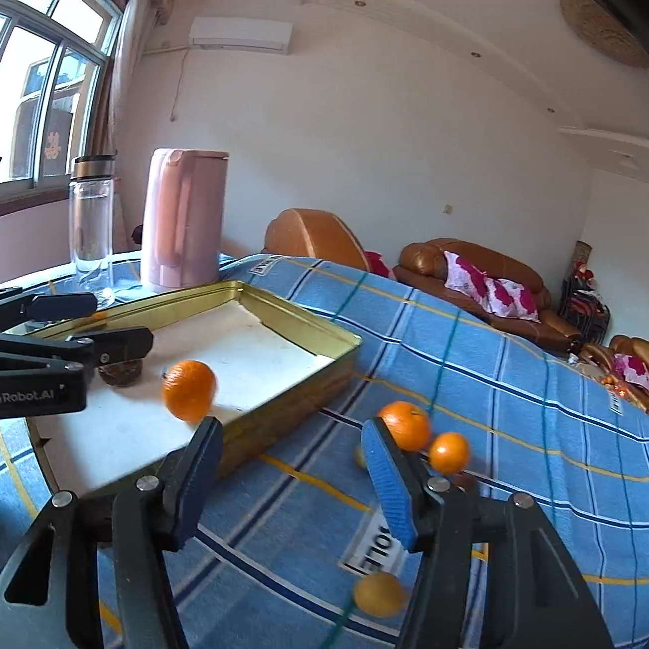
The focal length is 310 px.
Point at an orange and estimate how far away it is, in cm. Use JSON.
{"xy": [188, 386], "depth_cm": 20.4}
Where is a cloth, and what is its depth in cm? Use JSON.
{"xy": [260, 566], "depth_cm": 13.7}
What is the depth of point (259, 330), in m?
0.368
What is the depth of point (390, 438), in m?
0.099
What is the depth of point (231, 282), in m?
0.379
